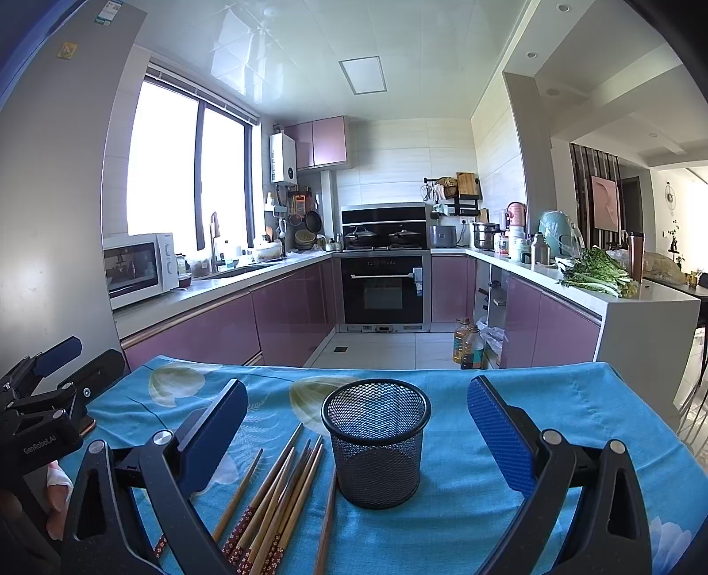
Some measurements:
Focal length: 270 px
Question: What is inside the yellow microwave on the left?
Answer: The microwave is white, not yellow.

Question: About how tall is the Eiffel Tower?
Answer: The Eiffel Tower is about 330 metres tall.

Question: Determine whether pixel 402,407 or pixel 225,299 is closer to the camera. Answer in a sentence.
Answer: Pixel 402,407 is closest.

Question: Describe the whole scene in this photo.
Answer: A bright kitchen with glossy purple cabinets, white counters and a large window on the left stretches out behind a cloth-covered table. Black gripper jaws with blue pads reach in from the bottom edge. Other items are spread around, including a microwave, leafy greens on the right-hand counter and several chopsticks in the foreground.

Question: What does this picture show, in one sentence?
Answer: It shows robotic grippers over a table with chopsticks and a black mesh cup, in front of a kitchen.

